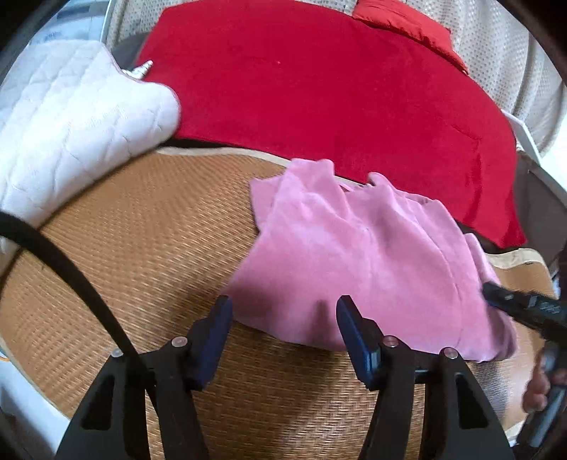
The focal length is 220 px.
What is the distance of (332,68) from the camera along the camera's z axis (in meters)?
0.372

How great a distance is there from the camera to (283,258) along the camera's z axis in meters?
0.175

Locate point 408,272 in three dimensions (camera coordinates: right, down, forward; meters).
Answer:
(0.121, 0.029, 0.182)

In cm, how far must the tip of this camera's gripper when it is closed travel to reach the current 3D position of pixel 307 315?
3.1

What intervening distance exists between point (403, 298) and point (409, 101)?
49.7 cm

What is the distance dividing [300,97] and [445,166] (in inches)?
15.46

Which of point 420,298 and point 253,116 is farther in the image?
point 253,116

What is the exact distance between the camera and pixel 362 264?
18.8 cm

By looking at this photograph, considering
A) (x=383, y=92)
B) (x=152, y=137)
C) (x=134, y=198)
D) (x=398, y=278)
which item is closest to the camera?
(x=398, y=278)

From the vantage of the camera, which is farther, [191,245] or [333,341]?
[191,245]

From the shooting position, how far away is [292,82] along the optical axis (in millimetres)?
380

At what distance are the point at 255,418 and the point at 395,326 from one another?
12.5cm

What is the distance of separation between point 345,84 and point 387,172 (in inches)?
8.97

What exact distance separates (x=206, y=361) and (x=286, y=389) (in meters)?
0.086

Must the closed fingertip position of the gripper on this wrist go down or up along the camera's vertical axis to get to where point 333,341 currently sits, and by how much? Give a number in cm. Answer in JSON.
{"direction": "down", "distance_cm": 3.6}

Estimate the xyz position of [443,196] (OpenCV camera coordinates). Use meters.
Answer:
(0.400, -0.116, 0.420)

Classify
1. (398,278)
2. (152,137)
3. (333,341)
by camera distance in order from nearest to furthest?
(333,341), (398,278), (152,137)

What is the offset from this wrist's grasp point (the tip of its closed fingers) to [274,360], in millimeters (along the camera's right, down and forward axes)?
(-6, 51, 11)

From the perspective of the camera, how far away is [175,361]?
6.4 centimetres

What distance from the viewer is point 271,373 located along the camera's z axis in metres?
0.134

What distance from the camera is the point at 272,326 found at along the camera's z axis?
145mm

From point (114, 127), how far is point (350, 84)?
18.95 inches

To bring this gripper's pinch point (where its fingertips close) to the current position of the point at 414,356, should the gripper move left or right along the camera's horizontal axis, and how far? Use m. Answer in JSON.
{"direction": "right", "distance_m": 0.052}

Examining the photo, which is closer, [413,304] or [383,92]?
[413,304]

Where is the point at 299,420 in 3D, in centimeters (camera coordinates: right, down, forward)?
(1.2, 12.2, 11.2)

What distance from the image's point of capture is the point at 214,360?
79mm

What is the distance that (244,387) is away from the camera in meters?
0.123
